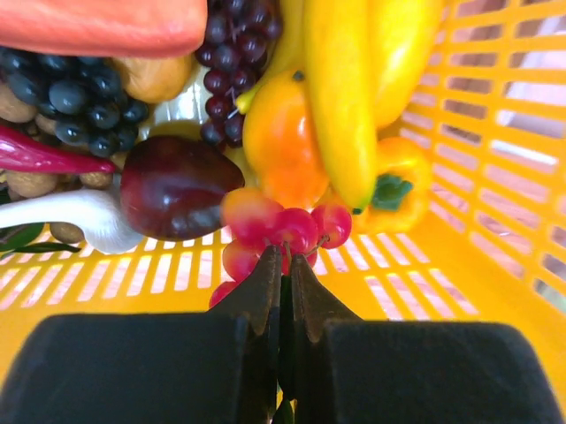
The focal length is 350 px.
estimated depth of the orange at <279, 132>	22.3 cm
estimated depth of the point at <7, 232>	22.6 cm
estimated depth of the yellow-orange pepper at <398, 177>	23.7 cm
estimated depth of the banana at <340, 88>	18.6 cm
estimated depth of the point at <403, 276>	22.6 cm
